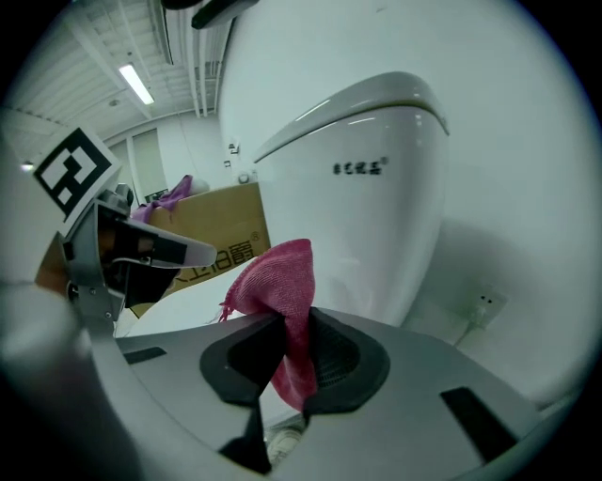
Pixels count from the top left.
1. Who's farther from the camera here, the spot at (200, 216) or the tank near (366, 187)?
the spot at (200, 216)
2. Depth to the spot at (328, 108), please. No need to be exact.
9 centimeters
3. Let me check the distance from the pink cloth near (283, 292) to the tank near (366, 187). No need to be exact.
10 centimeters
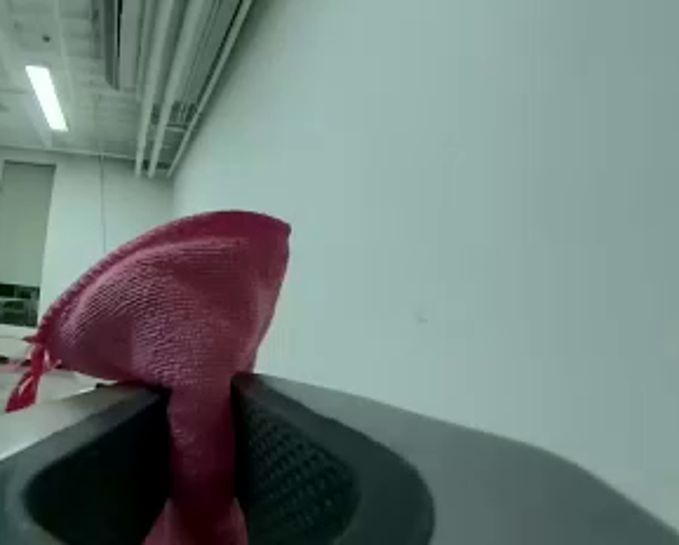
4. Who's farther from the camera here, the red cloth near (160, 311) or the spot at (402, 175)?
the spot at (402, 175)
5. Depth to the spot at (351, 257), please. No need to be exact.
97 centimeters
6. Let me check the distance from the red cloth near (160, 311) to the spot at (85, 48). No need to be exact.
306 centimeters
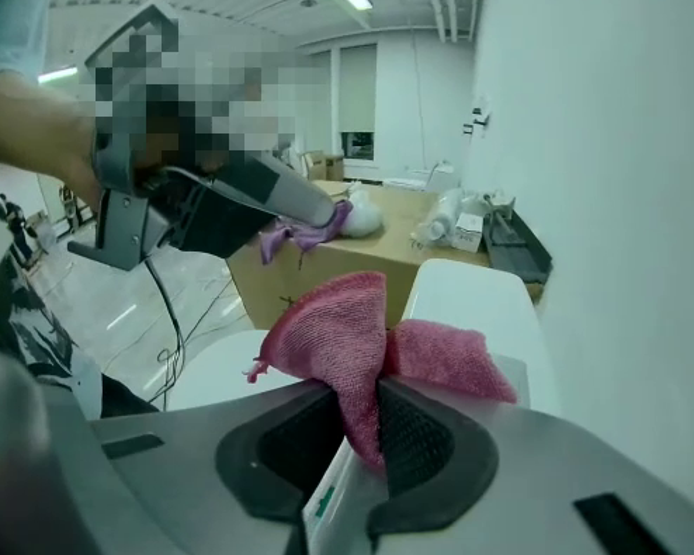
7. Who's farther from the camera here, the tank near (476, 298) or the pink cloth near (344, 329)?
the tank
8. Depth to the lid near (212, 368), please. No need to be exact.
45 centimeters
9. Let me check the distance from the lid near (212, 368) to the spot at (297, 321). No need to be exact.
49 centimeters
